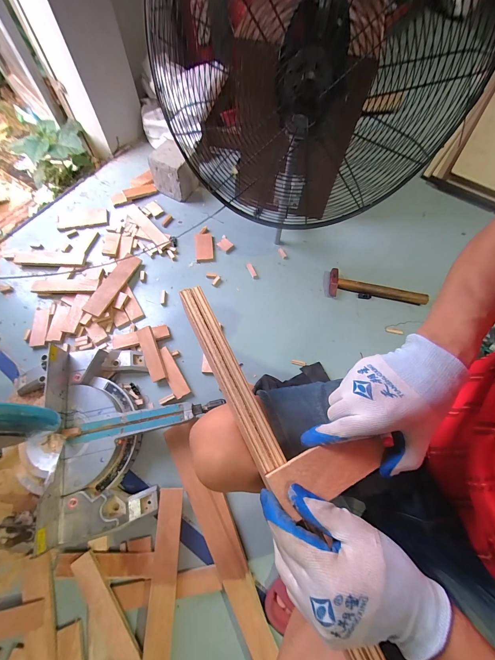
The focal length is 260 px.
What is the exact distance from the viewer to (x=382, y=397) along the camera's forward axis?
0.857 ft

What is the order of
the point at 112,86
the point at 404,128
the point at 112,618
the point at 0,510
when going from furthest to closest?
the point at 112,86
the point at 404,128
the point at 0,510
the point at 112,618

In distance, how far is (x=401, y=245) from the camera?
1.074 meters

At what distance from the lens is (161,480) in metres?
0.711

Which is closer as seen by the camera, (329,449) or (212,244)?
(329,449)

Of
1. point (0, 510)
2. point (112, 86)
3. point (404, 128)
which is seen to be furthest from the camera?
point (112, 86)

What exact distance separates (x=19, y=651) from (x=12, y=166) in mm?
1785

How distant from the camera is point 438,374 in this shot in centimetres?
26.5

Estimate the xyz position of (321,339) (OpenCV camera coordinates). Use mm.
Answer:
(263, 42, 924)

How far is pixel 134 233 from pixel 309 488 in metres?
1.128

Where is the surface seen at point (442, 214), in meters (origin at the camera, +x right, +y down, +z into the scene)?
(0.800, -0.463, 1.112)

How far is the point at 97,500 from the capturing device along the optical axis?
23.59 inches

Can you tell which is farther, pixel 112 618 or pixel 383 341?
pixel 383 341

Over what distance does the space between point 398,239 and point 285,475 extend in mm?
1123

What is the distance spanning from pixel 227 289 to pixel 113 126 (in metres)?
0.909

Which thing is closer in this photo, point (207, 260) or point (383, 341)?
point (383, 341)

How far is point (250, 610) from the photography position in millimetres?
566

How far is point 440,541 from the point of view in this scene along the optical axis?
1.025 feet

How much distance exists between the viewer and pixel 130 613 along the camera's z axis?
0.582 meters

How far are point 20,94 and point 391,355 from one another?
215.1 cm

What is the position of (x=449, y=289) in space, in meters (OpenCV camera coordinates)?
(0.253, -0.048, 0.332)

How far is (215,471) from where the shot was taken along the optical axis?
327mm

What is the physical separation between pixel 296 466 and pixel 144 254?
985 mm
